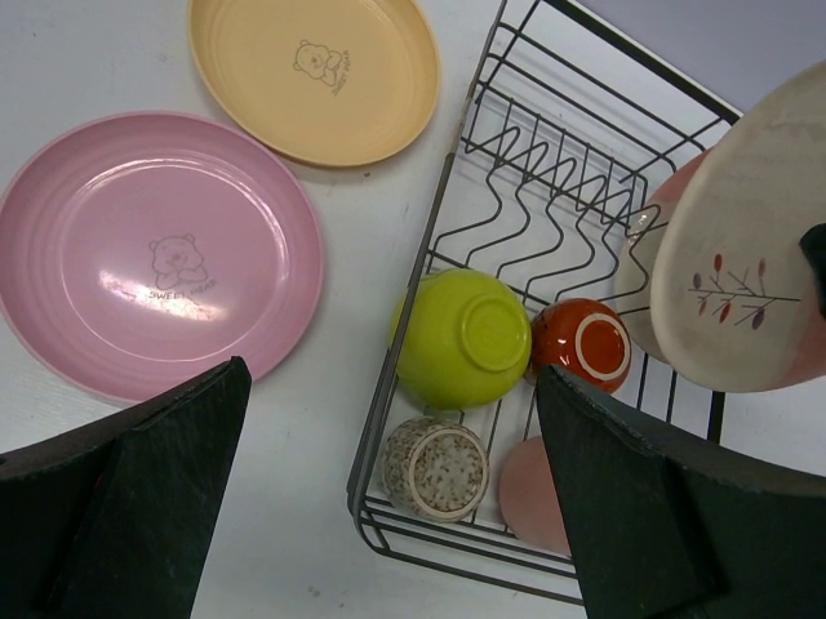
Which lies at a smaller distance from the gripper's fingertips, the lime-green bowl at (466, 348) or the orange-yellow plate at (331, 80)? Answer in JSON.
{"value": "lime-green bowl"}
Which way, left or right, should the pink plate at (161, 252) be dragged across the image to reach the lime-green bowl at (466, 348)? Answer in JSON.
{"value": "right"}
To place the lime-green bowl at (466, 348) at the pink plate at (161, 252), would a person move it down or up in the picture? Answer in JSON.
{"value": "up"}
